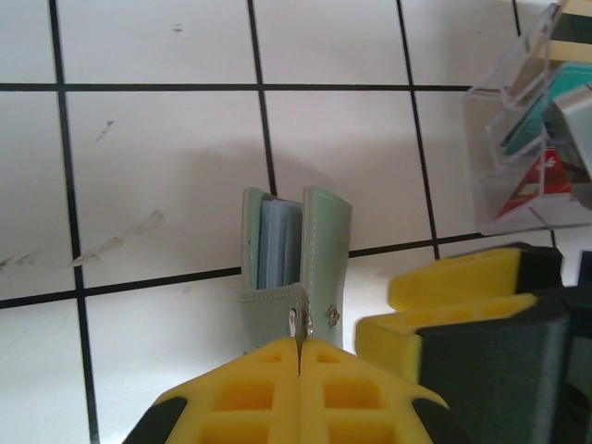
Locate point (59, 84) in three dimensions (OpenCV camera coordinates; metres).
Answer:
(-0.114, -0.068, 0.176)

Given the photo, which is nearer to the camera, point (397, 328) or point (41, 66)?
point (397, 328)

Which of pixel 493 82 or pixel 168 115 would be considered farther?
pixel 493 82

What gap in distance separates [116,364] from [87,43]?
0.519 feet

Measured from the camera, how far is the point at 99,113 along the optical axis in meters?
0.180

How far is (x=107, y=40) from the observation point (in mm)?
184

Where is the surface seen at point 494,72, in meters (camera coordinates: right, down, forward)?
(0.139, -0.106, 0.252)

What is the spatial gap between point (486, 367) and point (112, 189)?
0.172 meters

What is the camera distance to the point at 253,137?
0.201 metres

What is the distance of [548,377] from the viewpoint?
0.305ft

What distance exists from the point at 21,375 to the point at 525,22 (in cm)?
37.9

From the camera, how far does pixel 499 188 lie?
22.6cm

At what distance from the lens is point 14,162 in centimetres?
16.8

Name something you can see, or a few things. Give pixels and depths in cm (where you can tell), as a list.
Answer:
- clear tray (499, 199)
- white tiled floor (166, 139): 18.8 cm
- card holder (324, 240): 14.2 cm

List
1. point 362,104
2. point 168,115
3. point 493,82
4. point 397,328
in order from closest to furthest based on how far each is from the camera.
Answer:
point 397,328 → point 168,115 → point 362,104 → point 493,82

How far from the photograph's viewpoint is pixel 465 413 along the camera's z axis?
0.340ft

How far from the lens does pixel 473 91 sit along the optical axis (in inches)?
9.54

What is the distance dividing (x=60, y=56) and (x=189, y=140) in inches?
2.82
